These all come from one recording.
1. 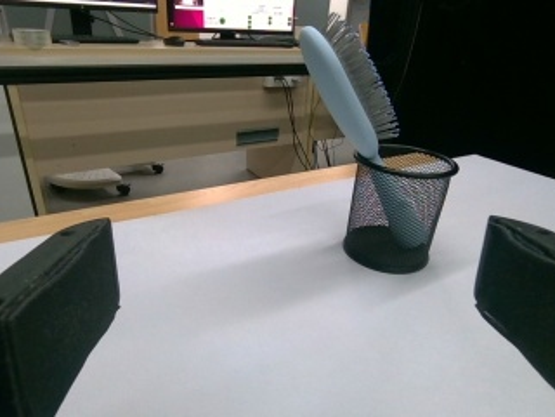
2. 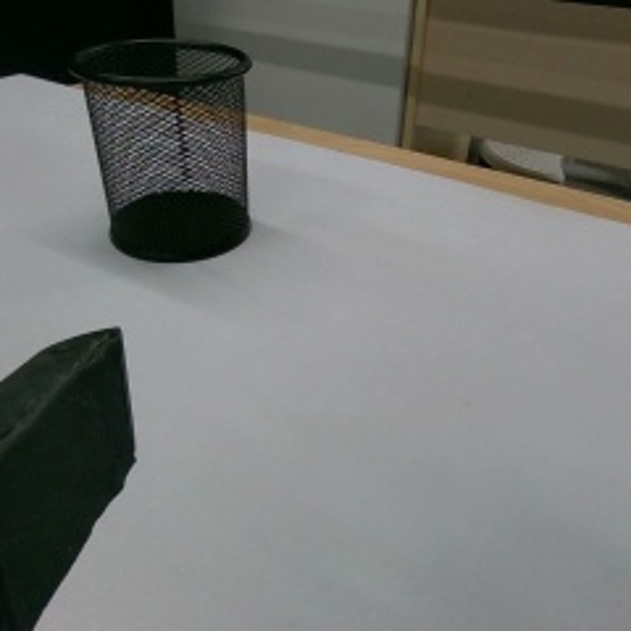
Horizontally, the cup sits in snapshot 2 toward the left.
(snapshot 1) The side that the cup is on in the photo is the right.
